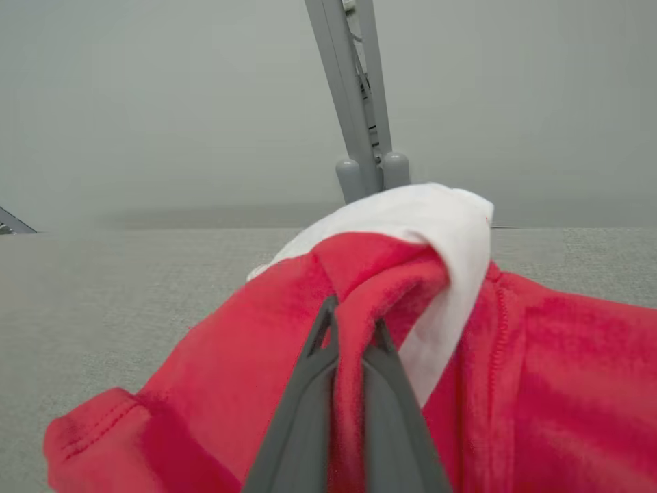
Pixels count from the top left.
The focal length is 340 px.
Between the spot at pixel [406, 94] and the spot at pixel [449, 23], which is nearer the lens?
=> spot at pixel [449, 23]
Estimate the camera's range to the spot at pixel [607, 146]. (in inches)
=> 15.7
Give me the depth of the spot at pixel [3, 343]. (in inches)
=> 11.4
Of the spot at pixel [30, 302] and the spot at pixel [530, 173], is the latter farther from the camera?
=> yep
